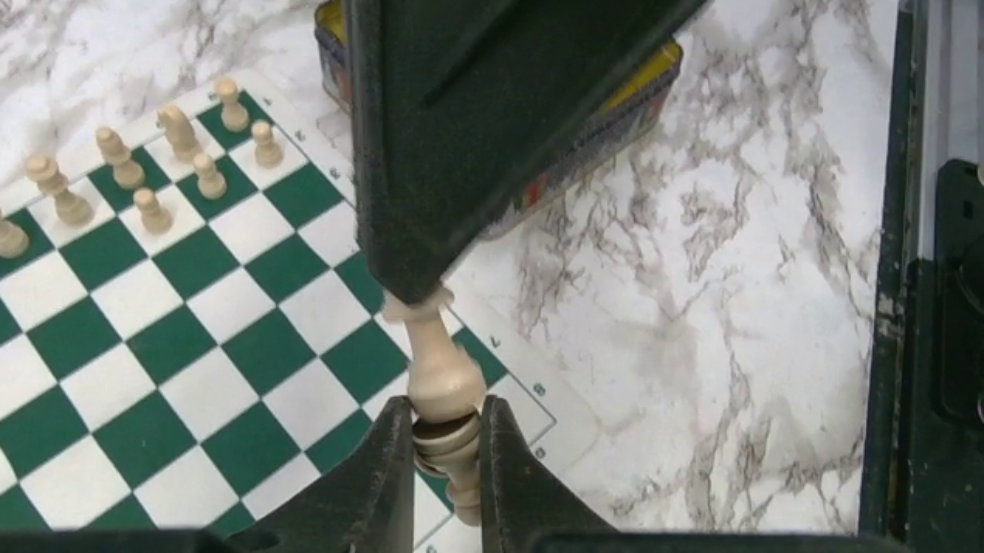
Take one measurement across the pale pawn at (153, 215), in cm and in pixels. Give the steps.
Actual size: about 2.8 cm
Edges: (135, 191), (166, 232)
Size in the image = sqrt((166 - 135)^2 + (232 - 191)^2) = 51 px
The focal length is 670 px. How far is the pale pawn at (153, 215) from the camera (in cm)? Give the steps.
Distance from the camera = focal length * actual size / size in the image = 670 * 2.8 / 51 = 36.8 cm
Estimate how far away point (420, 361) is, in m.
0.137
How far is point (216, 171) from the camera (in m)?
0.397
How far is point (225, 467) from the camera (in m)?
0.334
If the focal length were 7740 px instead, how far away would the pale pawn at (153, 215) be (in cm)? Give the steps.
Distance from the camera = focal length * actual size / size in the image = 7740 * 2.8 / 51 = 424.9 cm
